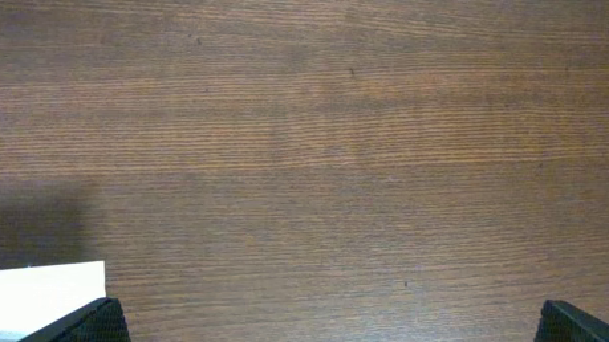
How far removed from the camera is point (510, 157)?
1.061 ft

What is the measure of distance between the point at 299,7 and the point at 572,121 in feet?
0.77

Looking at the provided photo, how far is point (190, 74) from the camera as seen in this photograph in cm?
30.7

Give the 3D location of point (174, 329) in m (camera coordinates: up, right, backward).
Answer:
(-0.103, -0.084, -0.286)

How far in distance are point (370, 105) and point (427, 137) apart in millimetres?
49

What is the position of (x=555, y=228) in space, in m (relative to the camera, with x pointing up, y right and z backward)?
(-0.044, 0.193, -0.320)

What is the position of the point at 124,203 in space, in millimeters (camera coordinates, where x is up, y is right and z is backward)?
(-22, -119, -293)

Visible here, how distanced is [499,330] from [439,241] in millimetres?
77

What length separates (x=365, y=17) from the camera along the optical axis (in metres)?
0.33

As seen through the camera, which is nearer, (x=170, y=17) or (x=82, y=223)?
(x=82, y=223)

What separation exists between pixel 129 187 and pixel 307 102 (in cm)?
13.5

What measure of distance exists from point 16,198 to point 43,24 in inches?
4.72

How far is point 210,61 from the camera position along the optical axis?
31.0 cm

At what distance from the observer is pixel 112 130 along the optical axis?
297mm

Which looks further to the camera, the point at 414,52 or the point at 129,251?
the point at 414,52

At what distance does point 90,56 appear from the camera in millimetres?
302

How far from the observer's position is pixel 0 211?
11.20 inches

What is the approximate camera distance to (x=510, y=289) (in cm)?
31.0

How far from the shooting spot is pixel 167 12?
12.25 inches

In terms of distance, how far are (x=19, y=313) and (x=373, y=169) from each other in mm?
243
